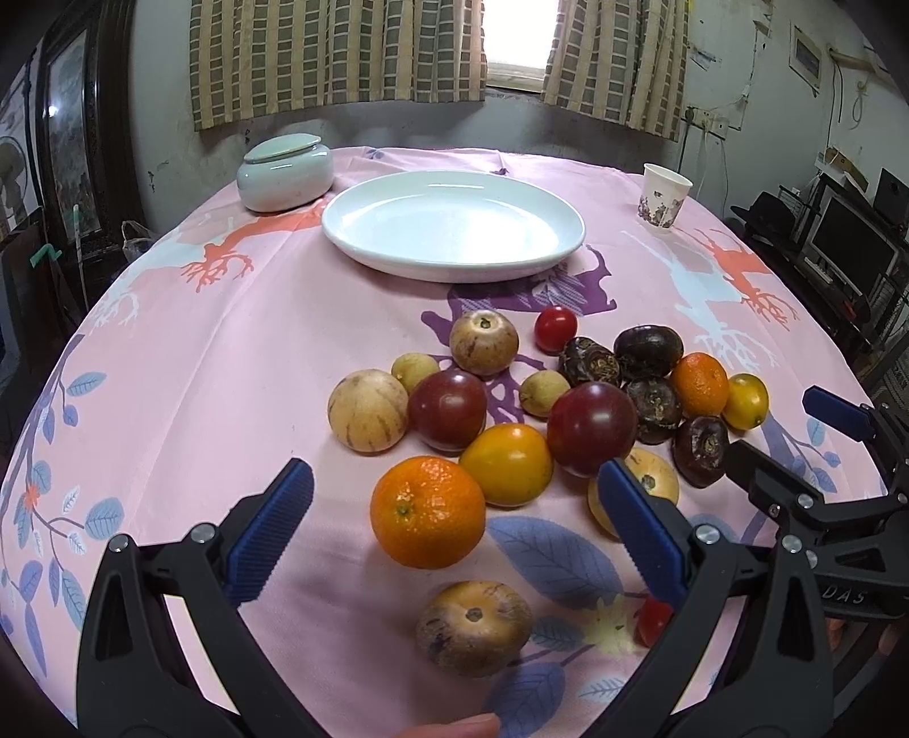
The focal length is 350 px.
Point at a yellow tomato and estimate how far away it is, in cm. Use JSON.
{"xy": [509, 462], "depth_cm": 14.0}
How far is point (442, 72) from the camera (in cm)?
69.3
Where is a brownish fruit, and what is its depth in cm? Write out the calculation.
Pixel: (484, 342)
Edges: (451, 328), (515, 356)
Apparent size = √((515 − 451)² + (356 − 328)²) = 70 px
Actual size ≈ 4.0 cm
Distance from the camera = focal length × actual size ÷ apparent size = 350 × 4.0 ÷ 70 = 20.0 cm
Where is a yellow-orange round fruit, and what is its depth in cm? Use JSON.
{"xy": [427, 508], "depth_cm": 11.5}
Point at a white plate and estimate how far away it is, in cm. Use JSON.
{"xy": [430, 226], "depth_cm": 34.1}
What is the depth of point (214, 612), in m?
0.040
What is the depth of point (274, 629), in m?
0.100
